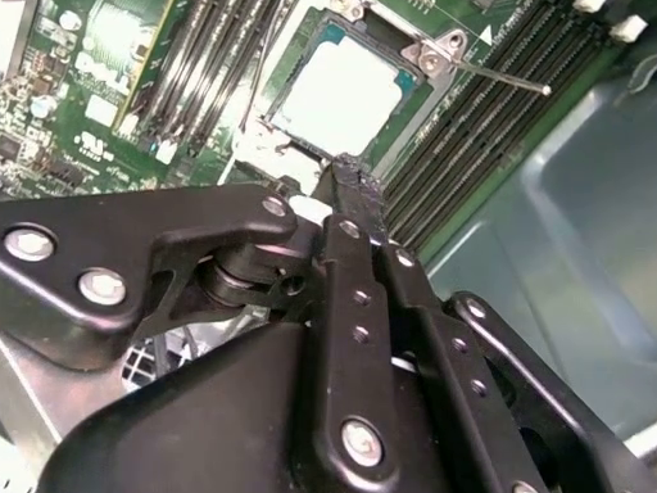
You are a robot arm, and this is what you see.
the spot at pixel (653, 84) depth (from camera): 20.3 centimetres
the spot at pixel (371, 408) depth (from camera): 6.9 centimetres
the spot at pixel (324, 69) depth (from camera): 21.9 centimetres
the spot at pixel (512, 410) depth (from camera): 10.8 centimetres
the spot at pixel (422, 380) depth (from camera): 9.3 centimetres
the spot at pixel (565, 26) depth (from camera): 21.3 centimetres
